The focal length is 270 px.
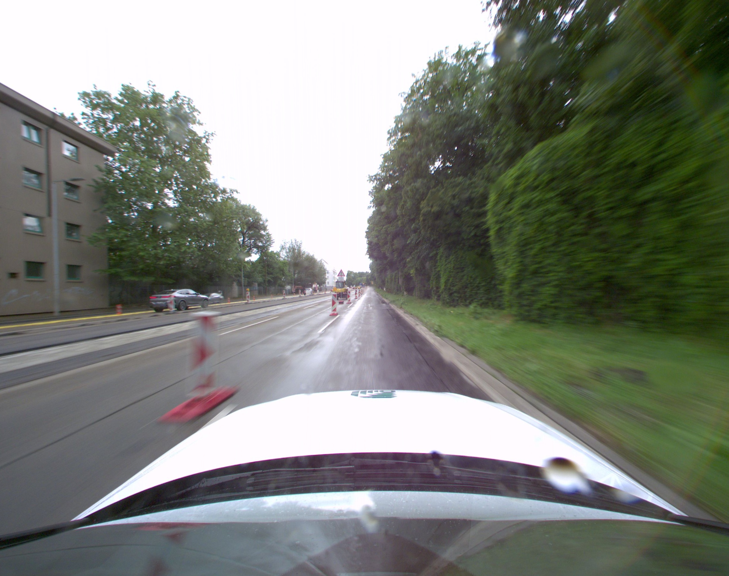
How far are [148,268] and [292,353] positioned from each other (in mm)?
32698

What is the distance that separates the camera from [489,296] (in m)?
13.2

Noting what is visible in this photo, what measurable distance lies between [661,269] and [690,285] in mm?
841

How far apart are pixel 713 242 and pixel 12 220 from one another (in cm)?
3651

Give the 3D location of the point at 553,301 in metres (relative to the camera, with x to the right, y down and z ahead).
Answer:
(5.00, 0.39, 7.40)

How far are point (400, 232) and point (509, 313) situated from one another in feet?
58.3

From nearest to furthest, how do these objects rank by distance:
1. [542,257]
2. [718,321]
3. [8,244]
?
[718,321], [542,257], [8,244]

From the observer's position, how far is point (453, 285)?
14860 mm

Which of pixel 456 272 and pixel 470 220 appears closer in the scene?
pixel 470 220

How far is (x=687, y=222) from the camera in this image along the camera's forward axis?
5.39m

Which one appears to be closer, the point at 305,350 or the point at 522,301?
the point at 305,350

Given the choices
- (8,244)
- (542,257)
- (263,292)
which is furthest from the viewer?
(263,292)

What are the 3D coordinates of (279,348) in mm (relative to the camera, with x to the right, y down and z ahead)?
(-2391, 1620, 7211)

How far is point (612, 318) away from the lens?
22.4ft

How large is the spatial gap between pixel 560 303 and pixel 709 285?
104 inches

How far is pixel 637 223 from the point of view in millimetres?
6468

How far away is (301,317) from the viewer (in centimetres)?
1524

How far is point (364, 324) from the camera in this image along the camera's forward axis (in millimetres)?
11470

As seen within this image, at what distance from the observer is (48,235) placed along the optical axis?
895 inches

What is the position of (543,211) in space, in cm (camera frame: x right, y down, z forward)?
(479, -202, 751)

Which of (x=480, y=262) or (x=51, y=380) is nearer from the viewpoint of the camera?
(x=51, y=380)

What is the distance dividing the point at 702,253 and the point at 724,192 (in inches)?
63.7

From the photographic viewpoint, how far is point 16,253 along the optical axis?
20695 millimetres
